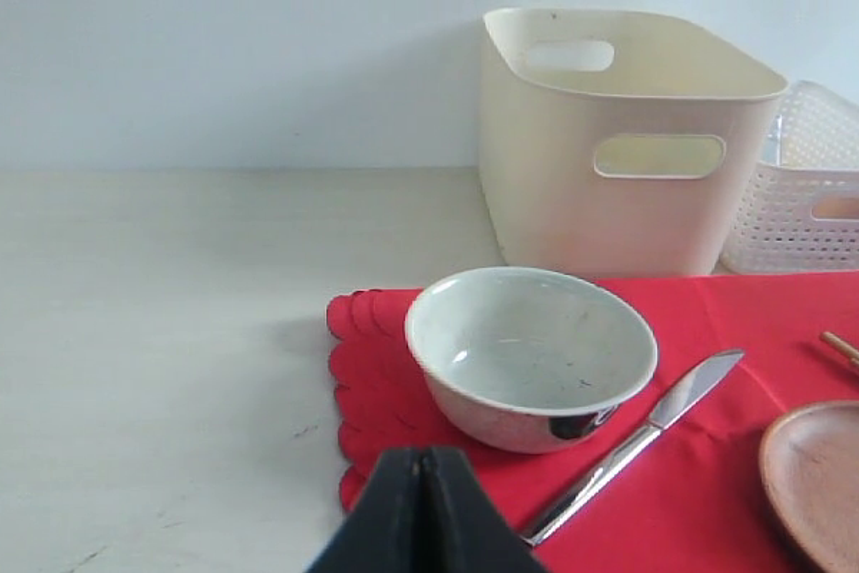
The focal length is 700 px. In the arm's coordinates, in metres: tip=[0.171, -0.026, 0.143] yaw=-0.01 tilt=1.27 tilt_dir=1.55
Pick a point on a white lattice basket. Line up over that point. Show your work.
White lattice basket: pixel (818, 188)
Where the gripper would land: below the image
Offset right in the image: about 0.267 m
Offset up in the image: about 0.343 m
Image right, in the arm's axes = (cos(yaw), sin(yaw)) = (cos(-0.01), sin(-0.01)) = (1.000, -0.010)
Image up, in the arm's axes = (-sin(yaw), cos(yaw)) = (0.010, 1.000)
Move = offset right * image right + offset up * image up = 0.267 * (1.000, -0.010) + 0.343 * (0.010, 1.000) = (0.270, 0.340) m
New position = tip + move = (0.171, -0.026) + (0.270, 0.340) = (0.441, 0.314) m
Length of the move = sqrt(0.270^2 + 0.340^2) = 0.434 m
Lined up before the move (within 0.02 m)? 0.434 >= 0.02, so no
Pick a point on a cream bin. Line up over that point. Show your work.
Cream bin: pixel (617, 135)
Where the gripper would land: below the image
Offset right in the image: about 0.117 m
Offset up in the image: about 0.308 m
Image right, in the arm's axes = (cos(yaw), sin(yaw)) = (cos(-0.01), sin(-0.01)) = (1.000, -0.010)
Image up, in the arm's axes = (-sin(yaw), cos(yaw)) = (0.010, 1.000)
Move = offset right * image right + offset up * image up = 0.117 * (1.000, -0.010) + 0.308 * (0.010, 1.000) = (0.120, 0.307) m
New position = tip + move = (0.171, -0.026) + (0.120, 0.307) = (0.291, 0.281) m
Length of the move = sqrt(0.120^2 + 0.307^2) = 0.330 m
Lined up before the move (within 0.02 m)? 0.330 >= 0.02, so no
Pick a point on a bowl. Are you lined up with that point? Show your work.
Bowl: pixel (533, 351)
Where the gripper would land: below the image
Offset right in the image: about 0.076 m
Offset up in the image: about 0.232 m
Image right, in the arm's axes = (cos(yaw), sin(yaw)) = (cos(-0.01), sin(-0.01)) = (1.000, -0.010)
Image up, in the arm's axes = (-sin(yaw), cos(yaw)) = (0.010, 1.000)
Move = offset right * image right + offset up * image up = 0.076 * (1.000, -0.010) + 0.232 * (0.010, 1.000) = (0.078, 0.231) m
New position = tip + move = (0.171, -0.026) + (0.078, 0.231) = (0.249, 0.205) m
Length of the move = sqrt(0.078^2 + 0.231^2) = 0.244 m
Lined up (within 0.02 m)? 0.244 >= 0.02, so no
